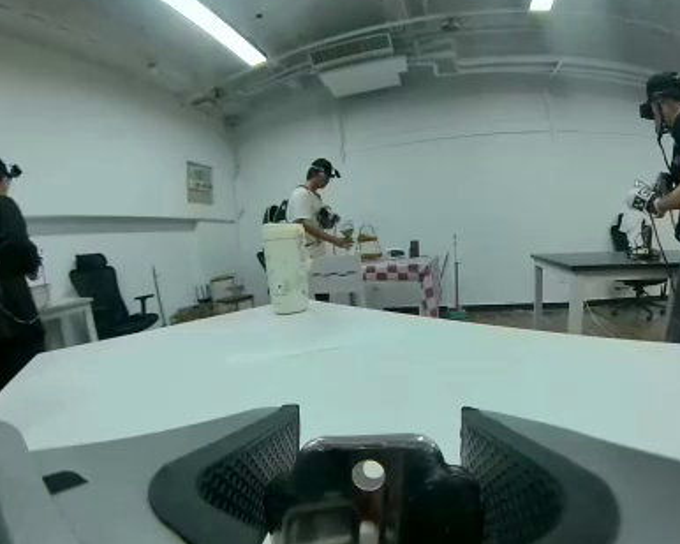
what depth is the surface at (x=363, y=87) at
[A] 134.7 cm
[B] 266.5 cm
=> B
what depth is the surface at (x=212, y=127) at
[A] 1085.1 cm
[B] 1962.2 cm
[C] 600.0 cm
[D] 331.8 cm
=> D
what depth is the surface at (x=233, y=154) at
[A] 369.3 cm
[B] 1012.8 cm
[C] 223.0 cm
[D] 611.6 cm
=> A
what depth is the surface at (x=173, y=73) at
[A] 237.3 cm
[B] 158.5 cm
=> A
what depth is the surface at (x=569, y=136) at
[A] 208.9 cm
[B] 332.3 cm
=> A
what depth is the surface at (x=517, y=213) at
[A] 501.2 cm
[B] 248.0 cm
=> B
